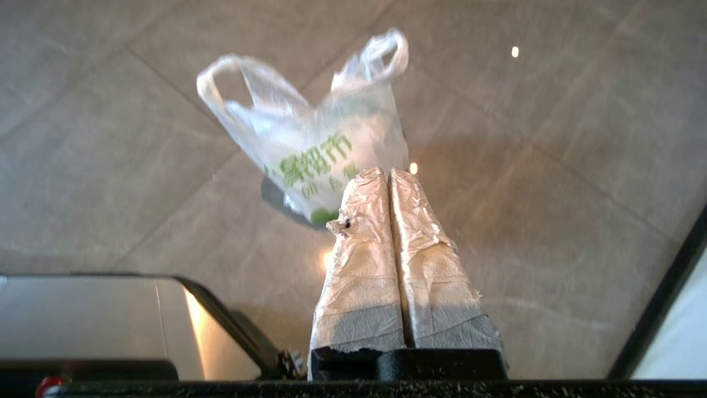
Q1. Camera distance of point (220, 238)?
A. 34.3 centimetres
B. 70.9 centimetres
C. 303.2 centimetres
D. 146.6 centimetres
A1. B

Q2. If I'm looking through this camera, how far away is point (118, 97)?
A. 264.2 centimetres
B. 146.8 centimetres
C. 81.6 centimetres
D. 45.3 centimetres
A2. C

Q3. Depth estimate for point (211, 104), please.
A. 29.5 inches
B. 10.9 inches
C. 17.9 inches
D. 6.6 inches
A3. C

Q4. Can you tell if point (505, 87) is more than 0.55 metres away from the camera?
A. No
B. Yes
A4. B

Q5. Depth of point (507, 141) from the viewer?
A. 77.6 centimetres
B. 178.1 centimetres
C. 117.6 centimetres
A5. A

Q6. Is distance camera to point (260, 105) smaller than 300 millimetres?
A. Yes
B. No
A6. B

